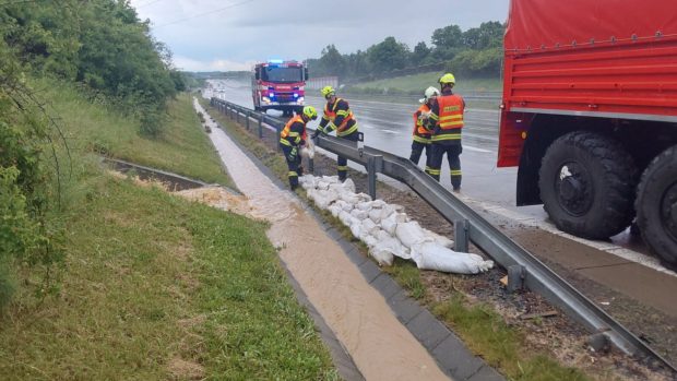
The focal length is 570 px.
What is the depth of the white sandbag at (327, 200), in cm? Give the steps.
Opposite edges: (315, 197), (337, 197)
Real size ≈ 35.0 cm
Size in the image = 337 - 315 = 22 px
Depth = focal length · real size / size in the image = 570 · 35.0 / 22 = 906.8 cm
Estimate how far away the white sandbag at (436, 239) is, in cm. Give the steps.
Opposite edges: (424, 233), (453, 245)
Real size ≈ 32.0 cm
Size in the image = √((453 - 424)² + (245 - 233)²) = 31 px
Depth = focal length · real size / size in the image = 570 · 32.0 / 31 = 588.4 cm
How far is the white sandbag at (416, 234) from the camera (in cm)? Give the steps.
Opposite edges: (396, 227), (432, 240)
Real size ≈ 39.9 cm
Size in the image = √((432 - 396)² + (240 - 227)²) = 38 px
Depth = focal length · real size / size in the image = 570 · 39.9 / 38 = 598.5 cm
